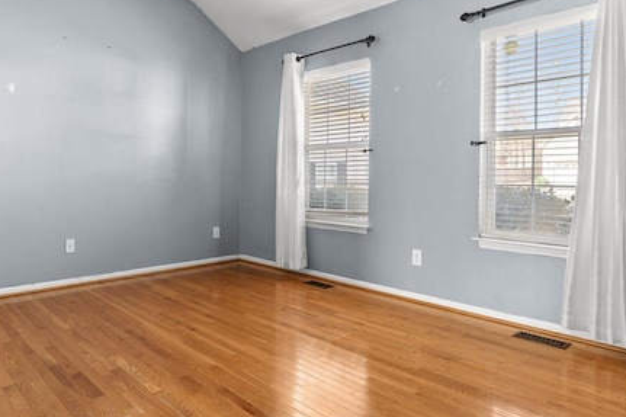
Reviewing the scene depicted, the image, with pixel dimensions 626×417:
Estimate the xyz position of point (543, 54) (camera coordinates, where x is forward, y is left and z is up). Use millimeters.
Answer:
(3238, -1564, 1068)

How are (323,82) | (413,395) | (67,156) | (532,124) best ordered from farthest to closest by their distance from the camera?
(323,82) > (67,156) > (532,124) > (413,395)

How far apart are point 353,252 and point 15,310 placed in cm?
293

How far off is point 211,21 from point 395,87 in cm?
247

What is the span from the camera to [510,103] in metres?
3.41

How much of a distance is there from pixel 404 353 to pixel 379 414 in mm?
765

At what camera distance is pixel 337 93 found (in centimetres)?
451

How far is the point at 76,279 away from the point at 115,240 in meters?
0.52

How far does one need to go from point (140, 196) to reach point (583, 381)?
3853mm

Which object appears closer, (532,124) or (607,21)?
(607,21)

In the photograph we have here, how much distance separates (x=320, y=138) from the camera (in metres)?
4.70

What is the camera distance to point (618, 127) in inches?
111

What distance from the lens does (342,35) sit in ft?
14.3

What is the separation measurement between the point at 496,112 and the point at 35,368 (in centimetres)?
346

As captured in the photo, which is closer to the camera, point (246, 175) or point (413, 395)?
point (413, 395)

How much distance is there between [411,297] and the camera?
13.0ft

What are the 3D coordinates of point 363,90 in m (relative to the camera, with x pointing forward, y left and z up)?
(4.28, -0.47, 1.13)

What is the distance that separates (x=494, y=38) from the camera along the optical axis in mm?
3416

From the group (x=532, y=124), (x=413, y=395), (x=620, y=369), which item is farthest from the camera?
(x=532, y=124)

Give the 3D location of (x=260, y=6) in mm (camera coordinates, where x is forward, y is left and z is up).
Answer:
(4530, 553, 2130)

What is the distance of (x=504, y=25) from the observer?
11.0ft

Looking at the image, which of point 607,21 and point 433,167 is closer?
point 607,21

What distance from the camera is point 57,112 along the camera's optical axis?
3827 millimetres
